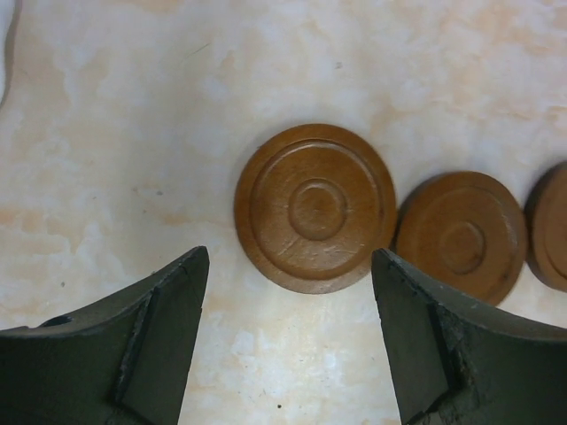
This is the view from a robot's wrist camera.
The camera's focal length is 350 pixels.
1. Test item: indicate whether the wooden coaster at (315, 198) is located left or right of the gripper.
The answer is right.
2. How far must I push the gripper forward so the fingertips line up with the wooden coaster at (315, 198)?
7.2 centimeters ahead.
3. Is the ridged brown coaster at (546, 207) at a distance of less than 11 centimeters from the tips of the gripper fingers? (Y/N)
N.
